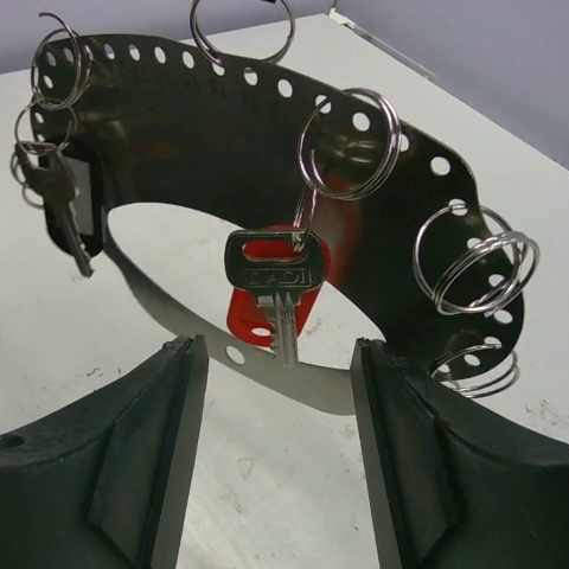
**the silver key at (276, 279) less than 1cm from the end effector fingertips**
no

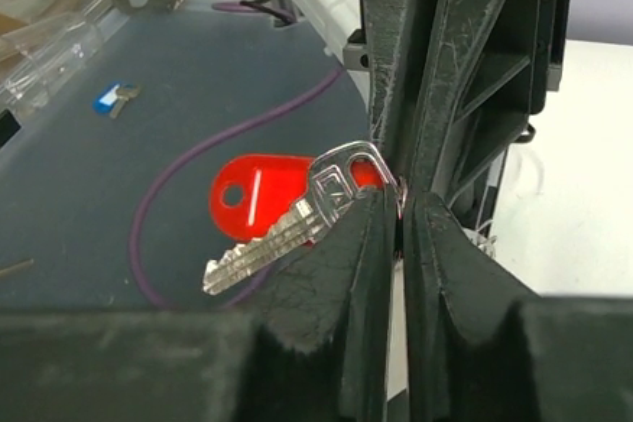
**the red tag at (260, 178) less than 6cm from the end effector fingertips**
yes

